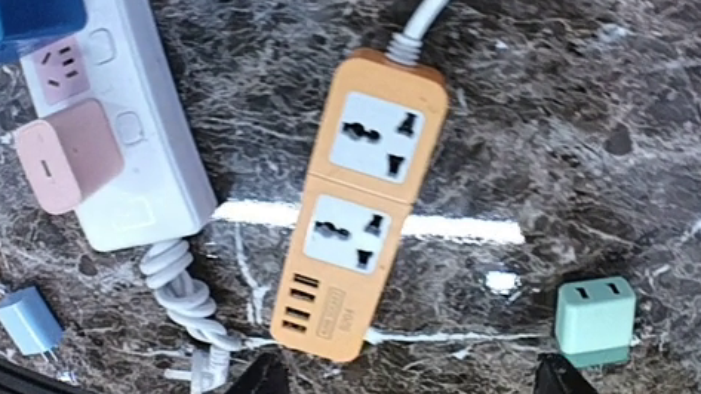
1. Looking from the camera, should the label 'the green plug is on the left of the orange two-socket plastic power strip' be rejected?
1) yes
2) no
1
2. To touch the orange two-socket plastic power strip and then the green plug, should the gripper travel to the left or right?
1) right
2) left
1
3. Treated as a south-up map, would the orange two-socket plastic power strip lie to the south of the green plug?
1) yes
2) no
1
